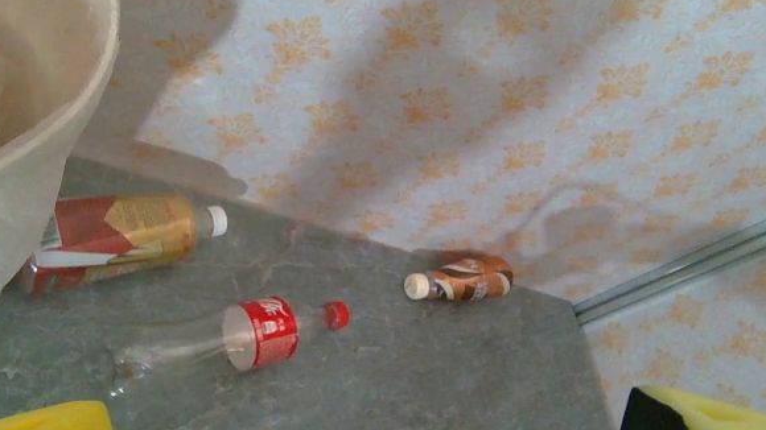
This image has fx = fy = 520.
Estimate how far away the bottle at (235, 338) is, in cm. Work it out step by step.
True size ≈ 23.0 cm
Endpoints: (114, 364), (349, 314)
Size in pixels = √((349 − 114)² + (364 − 314)²) = 240 px
Depth = focal length × true size ÷ size in pixels = 520 × 23.0 ÷ 240 = 49.8 cm
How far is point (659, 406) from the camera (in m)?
0.081
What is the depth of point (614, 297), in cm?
88.2
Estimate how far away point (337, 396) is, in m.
0.549
